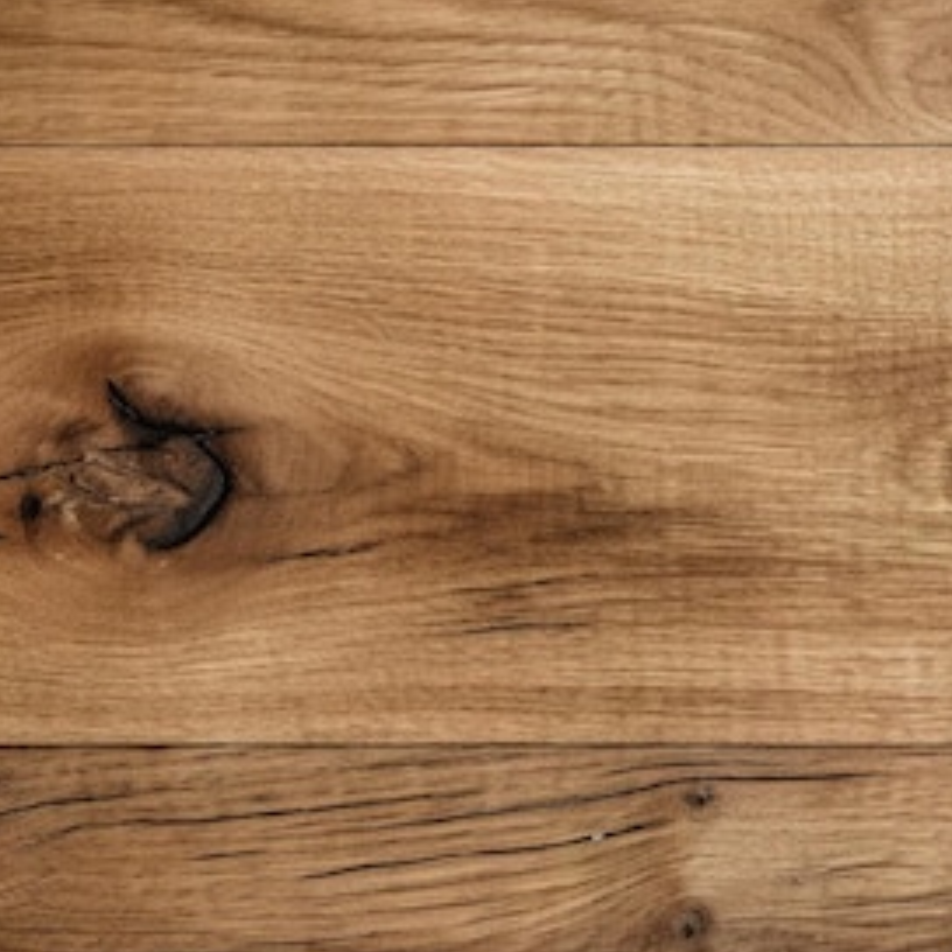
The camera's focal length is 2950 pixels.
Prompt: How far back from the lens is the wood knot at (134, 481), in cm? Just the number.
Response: 87.5

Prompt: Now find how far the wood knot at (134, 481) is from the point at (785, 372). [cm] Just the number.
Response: 19.6

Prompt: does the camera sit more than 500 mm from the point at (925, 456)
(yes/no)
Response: Yes

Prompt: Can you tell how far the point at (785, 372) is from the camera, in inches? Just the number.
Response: 34.5

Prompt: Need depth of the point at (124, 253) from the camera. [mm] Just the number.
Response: 880

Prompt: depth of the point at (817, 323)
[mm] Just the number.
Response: 876

